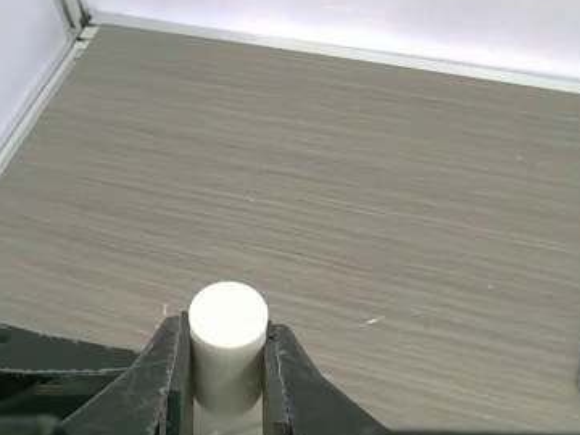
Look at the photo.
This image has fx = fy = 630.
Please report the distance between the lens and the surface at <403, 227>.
Somewhere near 60.7 centimeters.
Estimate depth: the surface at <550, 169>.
64.3 centimeters, roughly.
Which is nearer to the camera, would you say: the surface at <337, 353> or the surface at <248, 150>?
the surface at <337, 353>
